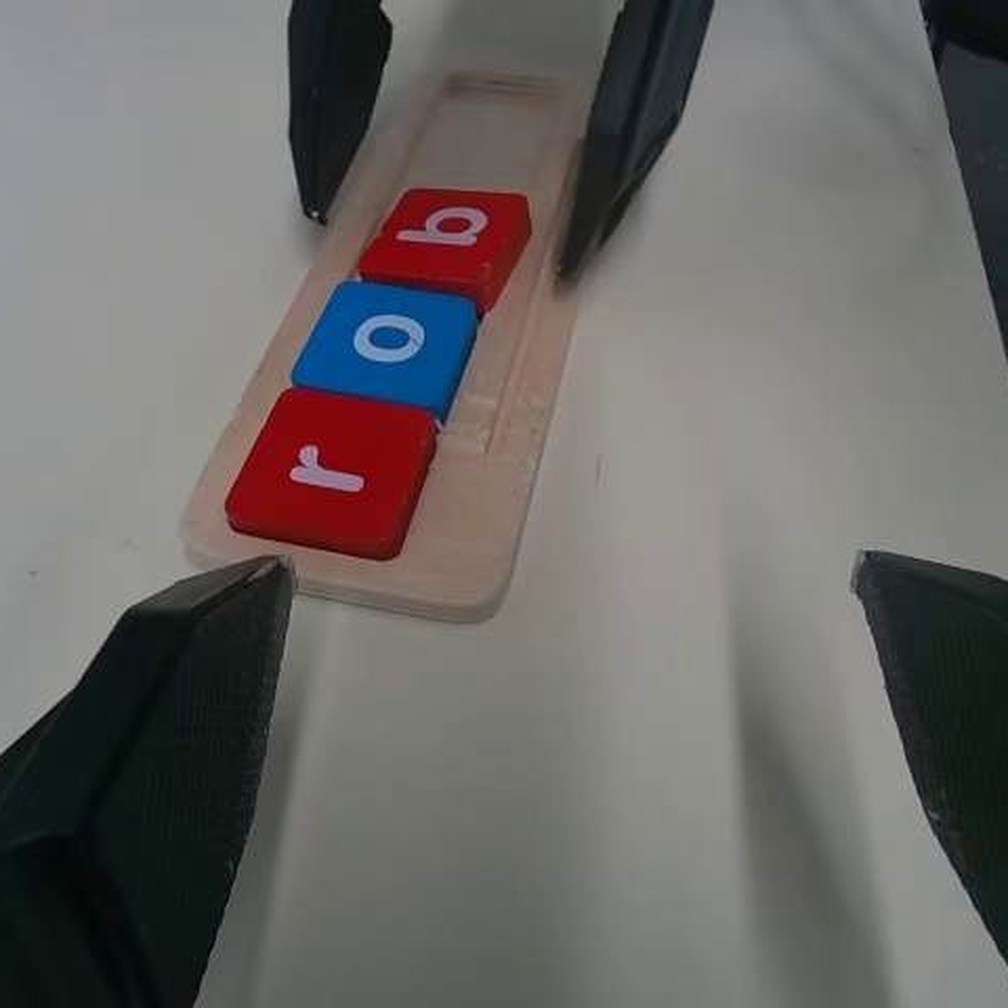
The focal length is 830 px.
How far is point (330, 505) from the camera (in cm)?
12.7
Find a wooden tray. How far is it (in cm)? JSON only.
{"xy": [484, 131], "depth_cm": 20.0}
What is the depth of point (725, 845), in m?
0.110
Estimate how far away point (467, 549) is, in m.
0.128
